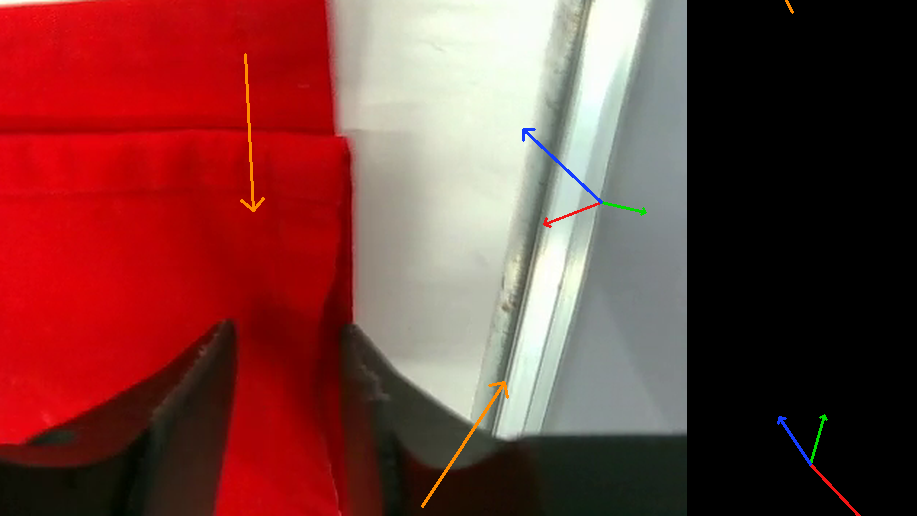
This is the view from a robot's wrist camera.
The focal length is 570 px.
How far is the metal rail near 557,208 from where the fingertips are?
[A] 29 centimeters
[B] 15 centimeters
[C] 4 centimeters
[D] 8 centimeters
[D] 8 centimeters

